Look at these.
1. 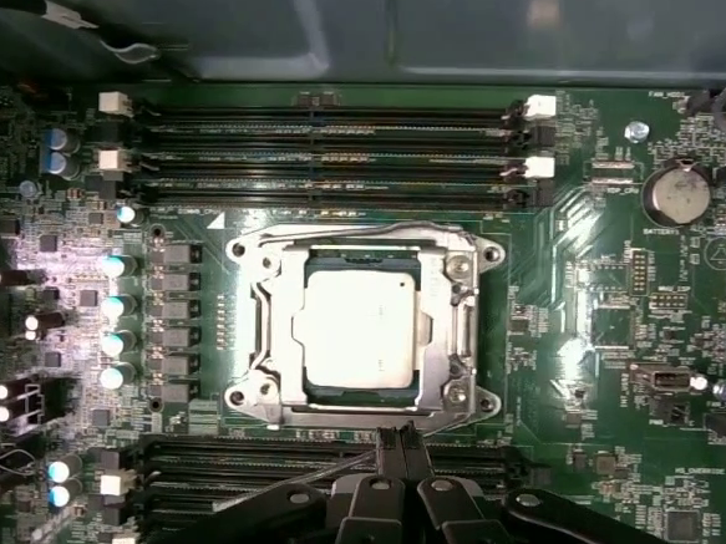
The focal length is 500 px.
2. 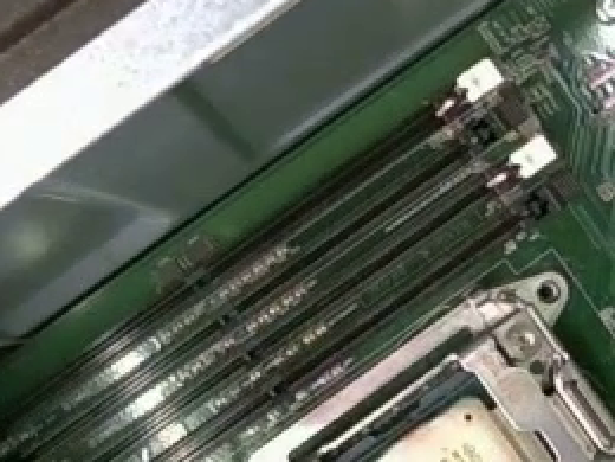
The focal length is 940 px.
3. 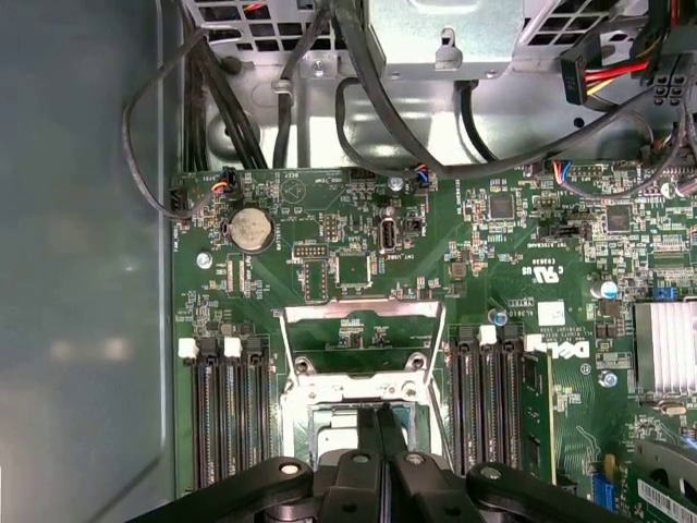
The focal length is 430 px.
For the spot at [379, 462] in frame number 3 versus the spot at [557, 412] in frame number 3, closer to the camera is the spot at [379, 462] in frame number 3.
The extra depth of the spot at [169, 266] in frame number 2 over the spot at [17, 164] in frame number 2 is 5.8 inches.
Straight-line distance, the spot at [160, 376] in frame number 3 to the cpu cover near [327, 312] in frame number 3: 3.3 inches.
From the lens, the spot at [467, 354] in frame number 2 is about 8.4 inches away.
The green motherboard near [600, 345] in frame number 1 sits 7.1 inches from the camera.
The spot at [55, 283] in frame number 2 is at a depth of 8.0 inches.
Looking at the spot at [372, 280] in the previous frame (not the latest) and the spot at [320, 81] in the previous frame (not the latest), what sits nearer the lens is the spot at [320, 81] in the previous frame (not the latest).
